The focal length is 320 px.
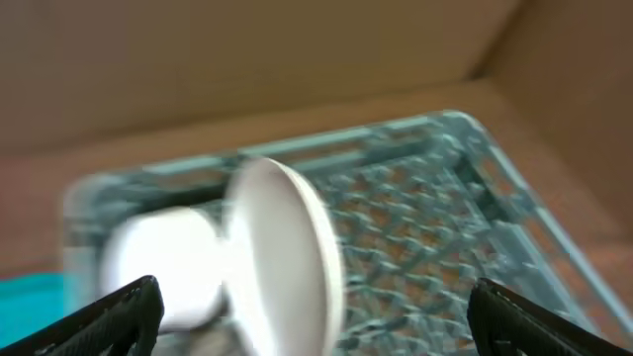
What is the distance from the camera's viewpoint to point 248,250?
1.071ft

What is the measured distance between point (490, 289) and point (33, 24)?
42.4cm

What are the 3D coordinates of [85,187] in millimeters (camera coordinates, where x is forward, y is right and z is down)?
(309, -221, 10)

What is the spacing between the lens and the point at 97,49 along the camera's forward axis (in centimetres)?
34.5

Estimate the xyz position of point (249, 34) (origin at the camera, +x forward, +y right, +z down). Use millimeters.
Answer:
(397, -79, -177)

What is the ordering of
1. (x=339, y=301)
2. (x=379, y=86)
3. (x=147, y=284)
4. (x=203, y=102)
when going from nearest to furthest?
1. (x=147, y=284)
2. (x=339, y=301)
3. (x=203, y=102)
4. (x=379, y=86)

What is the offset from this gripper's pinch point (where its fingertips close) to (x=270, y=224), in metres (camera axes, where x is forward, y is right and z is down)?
(0.203, -0.040, 0.010)

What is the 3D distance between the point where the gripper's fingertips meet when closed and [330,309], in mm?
120

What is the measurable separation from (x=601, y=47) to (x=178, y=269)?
0.643 m

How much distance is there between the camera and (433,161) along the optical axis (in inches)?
18.95

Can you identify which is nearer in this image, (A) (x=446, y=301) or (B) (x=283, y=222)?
(B) (x=283, y=222)

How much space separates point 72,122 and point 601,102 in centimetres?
76.0

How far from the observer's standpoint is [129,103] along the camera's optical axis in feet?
1.363

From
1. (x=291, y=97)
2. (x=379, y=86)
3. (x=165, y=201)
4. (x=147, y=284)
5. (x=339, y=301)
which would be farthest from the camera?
(x=379, y=86)

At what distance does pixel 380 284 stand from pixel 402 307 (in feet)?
0.115

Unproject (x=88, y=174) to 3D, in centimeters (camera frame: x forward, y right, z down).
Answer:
(42.7, -30.2, -0.3)

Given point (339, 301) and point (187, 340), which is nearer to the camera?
point (339, 301)

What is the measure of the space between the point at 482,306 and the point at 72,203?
1.137ft

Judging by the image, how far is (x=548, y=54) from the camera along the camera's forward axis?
54.1 cm

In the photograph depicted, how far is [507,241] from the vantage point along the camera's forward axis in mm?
409

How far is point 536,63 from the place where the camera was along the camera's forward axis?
1.843 ft

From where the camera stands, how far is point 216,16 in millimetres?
363

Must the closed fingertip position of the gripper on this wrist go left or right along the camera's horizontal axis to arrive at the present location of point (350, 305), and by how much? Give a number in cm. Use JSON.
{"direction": "right", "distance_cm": 4.3}

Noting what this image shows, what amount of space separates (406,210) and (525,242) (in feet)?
0.476

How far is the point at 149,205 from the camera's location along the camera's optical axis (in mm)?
366

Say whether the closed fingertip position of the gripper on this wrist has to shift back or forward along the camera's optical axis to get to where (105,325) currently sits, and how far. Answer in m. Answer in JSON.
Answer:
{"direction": "back", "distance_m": 0.024}

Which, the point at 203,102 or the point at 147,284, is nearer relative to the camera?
the point at 147,284
